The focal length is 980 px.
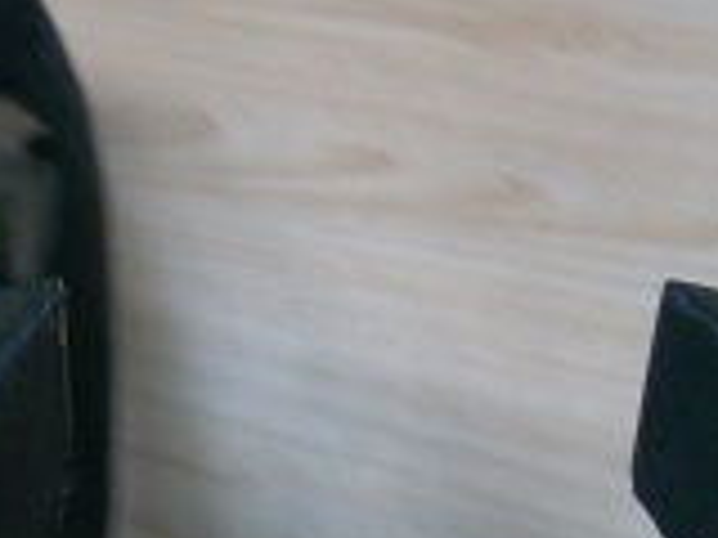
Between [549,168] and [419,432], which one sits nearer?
[419,432]

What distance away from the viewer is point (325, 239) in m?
0.242

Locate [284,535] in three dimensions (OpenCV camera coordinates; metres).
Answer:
(-0.015, 0.055, 0.198)

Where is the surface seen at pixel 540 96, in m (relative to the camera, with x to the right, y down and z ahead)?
(0.048, -0.046, 0.269)

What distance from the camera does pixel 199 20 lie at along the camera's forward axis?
29.3cm

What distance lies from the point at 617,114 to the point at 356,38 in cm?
7.6

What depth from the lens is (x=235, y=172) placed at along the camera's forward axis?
25.6cm

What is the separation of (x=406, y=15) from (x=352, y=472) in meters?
0.145

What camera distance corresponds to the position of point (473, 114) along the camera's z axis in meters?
0.266

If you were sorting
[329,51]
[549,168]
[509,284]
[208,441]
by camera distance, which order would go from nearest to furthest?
[208,441] → [509,284] → [549,168] → [329,51]

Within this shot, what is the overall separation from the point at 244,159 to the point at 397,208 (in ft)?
0.143

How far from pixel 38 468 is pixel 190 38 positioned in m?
0.219

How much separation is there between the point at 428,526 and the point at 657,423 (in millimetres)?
97

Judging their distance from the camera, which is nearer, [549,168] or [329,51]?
[549,168]

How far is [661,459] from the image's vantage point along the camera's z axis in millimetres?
108

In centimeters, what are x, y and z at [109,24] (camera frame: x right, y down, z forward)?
(-7.6, -7.4, 29.4)

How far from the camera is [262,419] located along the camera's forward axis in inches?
8.40

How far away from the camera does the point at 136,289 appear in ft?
0.771

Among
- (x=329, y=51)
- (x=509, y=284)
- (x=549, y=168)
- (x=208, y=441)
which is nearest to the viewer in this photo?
(x=208, y=441)

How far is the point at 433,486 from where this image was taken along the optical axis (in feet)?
0.667

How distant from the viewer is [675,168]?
253mm

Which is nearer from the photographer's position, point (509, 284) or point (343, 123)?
point (509, 284)
